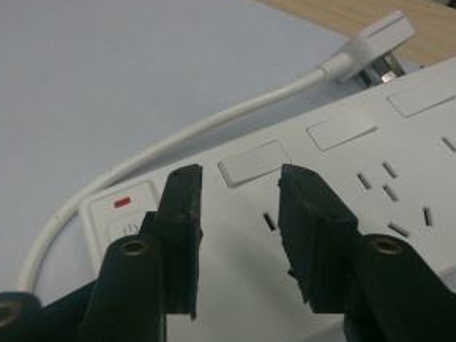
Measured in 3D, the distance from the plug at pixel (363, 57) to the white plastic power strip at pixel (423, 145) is 5.6 centimeters.
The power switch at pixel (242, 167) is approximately 1.2 centimeters in width.
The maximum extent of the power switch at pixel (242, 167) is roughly 2.9 centimeters.
